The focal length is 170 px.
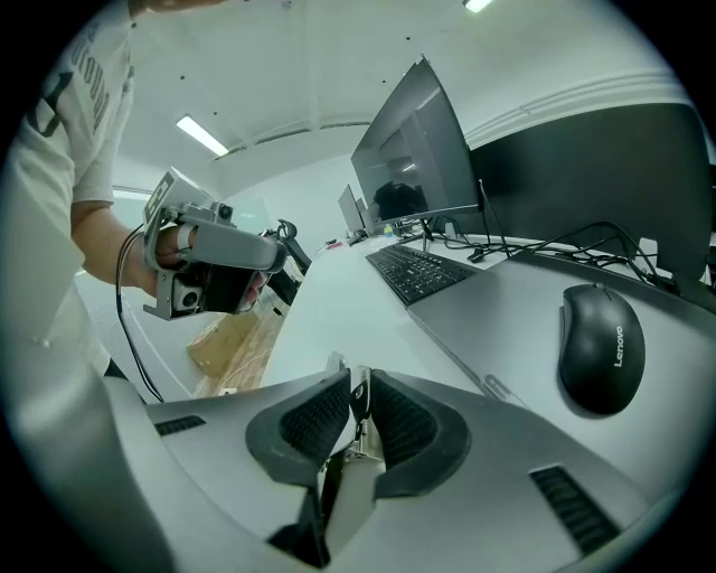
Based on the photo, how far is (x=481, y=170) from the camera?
1.060 feet

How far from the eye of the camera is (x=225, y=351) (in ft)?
5.39

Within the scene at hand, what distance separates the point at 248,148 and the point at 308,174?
1.57 meters

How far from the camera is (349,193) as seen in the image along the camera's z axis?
1.27 metres

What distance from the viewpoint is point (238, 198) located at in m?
2.95

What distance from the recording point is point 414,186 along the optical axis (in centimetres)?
43.9

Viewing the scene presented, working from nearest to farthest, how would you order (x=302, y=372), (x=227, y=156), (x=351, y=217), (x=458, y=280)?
1. (x=302, y=372)
2. (x=458, y=280)
3. (x=351, y=217)
4. (x=227, y=156)

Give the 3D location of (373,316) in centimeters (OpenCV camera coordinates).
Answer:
(1.9, 4.6, 26.4)

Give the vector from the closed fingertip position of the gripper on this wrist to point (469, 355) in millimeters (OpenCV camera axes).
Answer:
(94, 2, 11)

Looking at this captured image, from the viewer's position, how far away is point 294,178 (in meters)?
3.13

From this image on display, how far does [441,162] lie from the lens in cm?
31.1

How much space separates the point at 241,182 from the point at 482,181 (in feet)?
14.31

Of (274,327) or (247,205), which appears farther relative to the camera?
(247,205)

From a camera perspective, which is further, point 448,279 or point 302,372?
point 448,279

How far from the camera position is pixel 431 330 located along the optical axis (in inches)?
6.38

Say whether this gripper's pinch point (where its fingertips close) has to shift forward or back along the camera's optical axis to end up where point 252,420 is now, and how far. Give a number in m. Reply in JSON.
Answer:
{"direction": "back", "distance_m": 0.064}

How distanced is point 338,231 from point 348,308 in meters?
3.52

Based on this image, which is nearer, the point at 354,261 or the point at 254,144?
the point at 354,261

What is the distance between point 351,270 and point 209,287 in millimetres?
444

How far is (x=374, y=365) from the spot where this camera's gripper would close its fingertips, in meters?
0.07

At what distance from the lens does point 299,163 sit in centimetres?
307.6

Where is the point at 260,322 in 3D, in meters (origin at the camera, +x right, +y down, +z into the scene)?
(-1.692, 0.600, 2.564)

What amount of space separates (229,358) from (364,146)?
7.976ft

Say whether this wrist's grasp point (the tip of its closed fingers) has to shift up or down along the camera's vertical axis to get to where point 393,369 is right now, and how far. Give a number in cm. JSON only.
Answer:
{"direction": "down", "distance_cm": 2.9}

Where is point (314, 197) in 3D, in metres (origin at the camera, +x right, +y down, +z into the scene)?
(-0.985, -1.925, 3.309)

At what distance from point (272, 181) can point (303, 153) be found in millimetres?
927

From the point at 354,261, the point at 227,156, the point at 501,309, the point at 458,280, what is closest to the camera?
the point at 501,309
